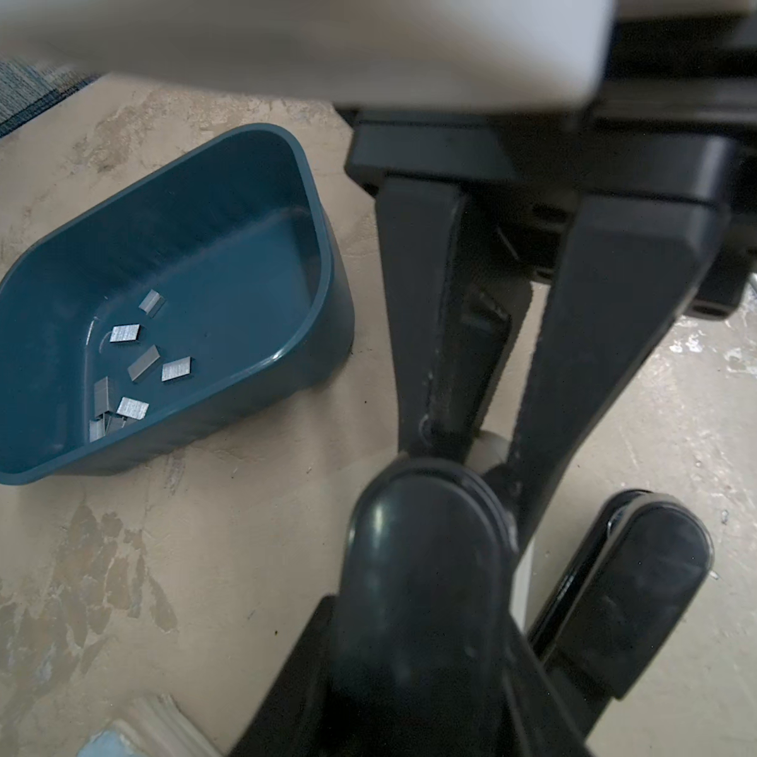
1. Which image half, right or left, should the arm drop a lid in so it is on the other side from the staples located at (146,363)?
right
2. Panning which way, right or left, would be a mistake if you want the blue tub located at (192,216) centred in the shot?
right
